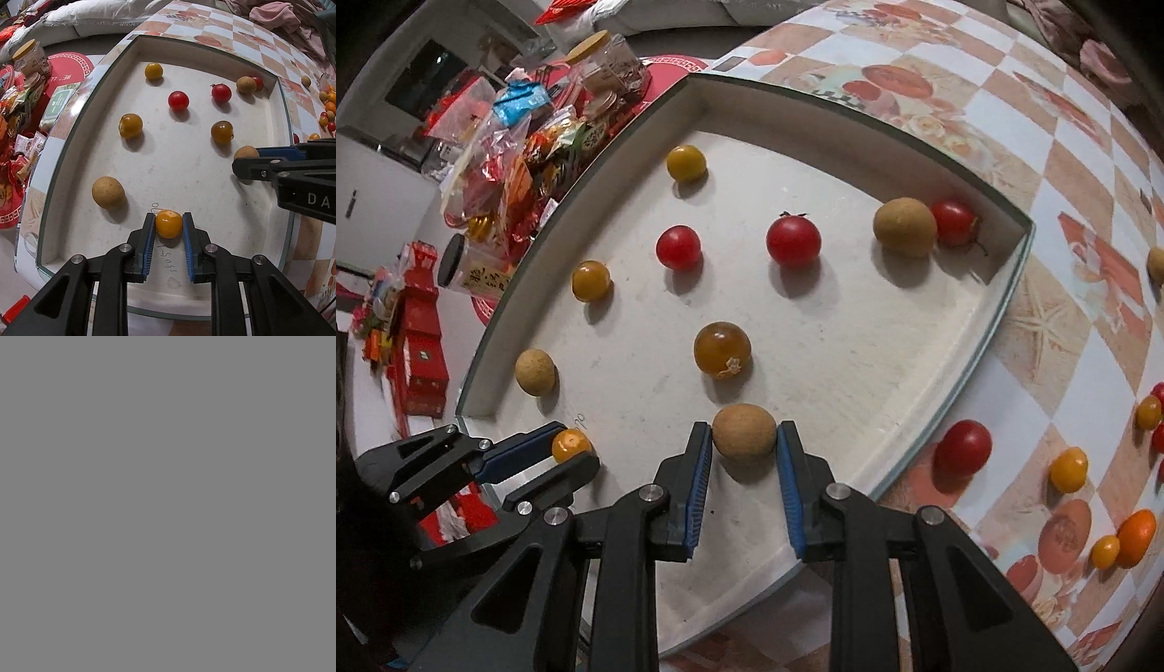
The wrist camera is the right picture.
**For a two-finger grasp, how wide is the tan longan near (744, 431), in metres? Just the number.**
0.024

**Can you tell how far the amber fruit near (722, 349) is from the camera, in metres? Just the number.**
0.120

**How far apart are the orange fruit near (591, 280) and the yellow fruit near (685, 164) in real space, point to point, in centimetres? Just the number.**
8.1

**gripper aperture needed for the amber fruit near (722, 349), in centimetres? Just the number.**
2.3

